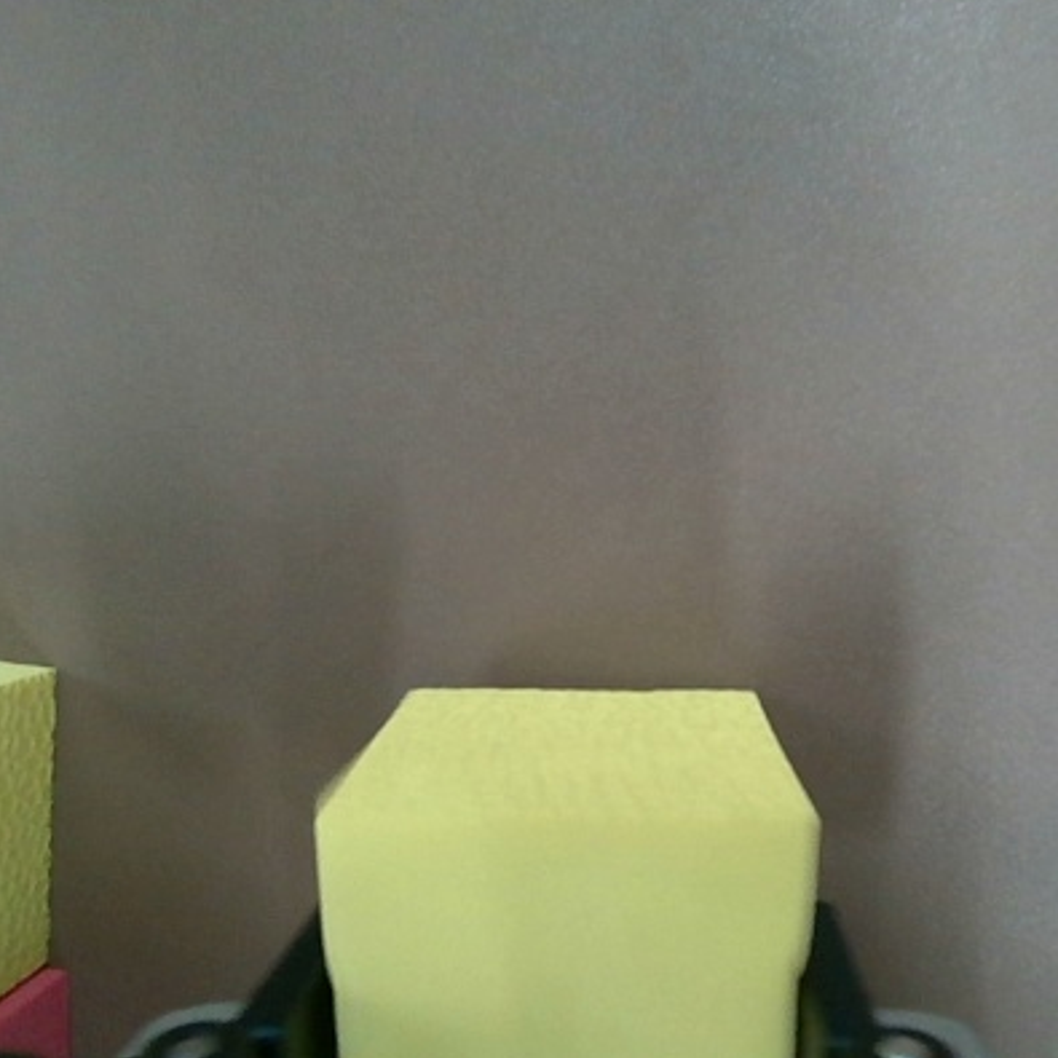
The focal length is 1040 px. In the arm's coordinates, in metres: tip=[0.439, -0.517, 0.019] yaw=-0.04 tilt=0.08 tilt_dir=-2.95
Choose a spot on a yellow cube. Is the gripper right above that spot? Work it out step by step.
Yellow cube: pixel (569, 970)
Where the gripper would land: (575, 984)
Offset right in the picture ≈ 0.005 m
Offset up in the picture ≈ 0.020 m
Picture right, in the arm's axes = (cos(yaw), sin(yaw)) = (cos(-0.04), sin(-0.04)) = (0.999, -0.040)
Picture up, in the arm's axes = (-sin(yaw), cos(yaw)) = (0.040, 0.999)
Move = offset right * picture right + offset up * picture up = 0.005 * (0.999, -0.040) + 0.020 * (0.040, 0.999) = (0.006, 0.020) m
New position = tip + move = (0.439, -0.517) + (0.006, 0.020) = (0.445, -0.497) m
Length of the move = sqrt(0.006^2 + 0.020^2) = 0.021 m
Lined up (within 0.02 m)? 0.021 >= 0.02, so no
